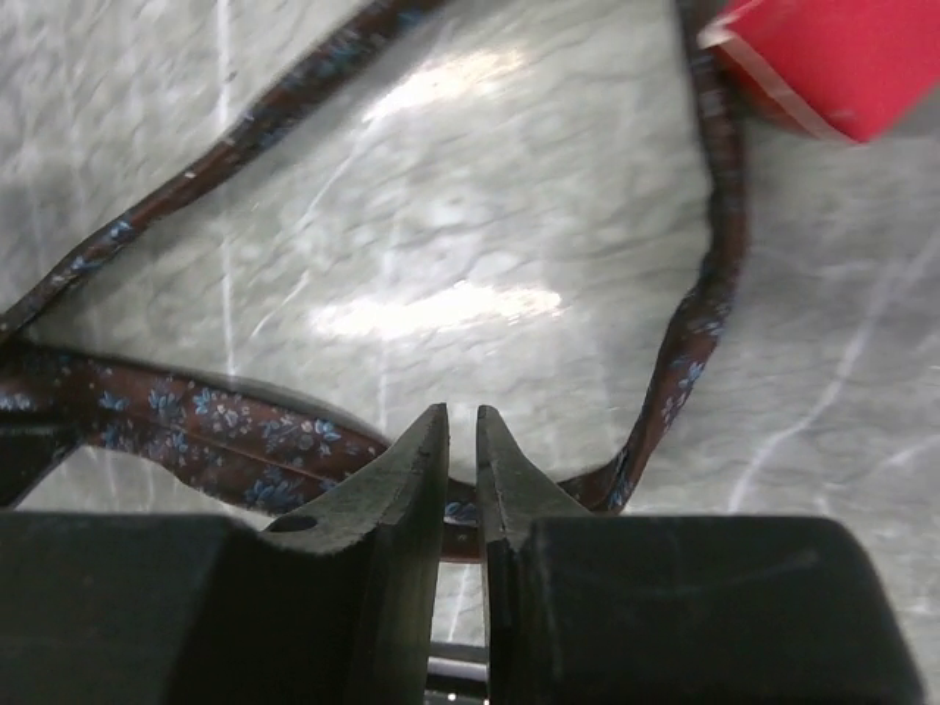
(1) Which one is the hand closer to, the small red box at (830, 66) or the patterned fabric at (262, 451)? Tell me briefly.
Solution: Closest is the small red box.
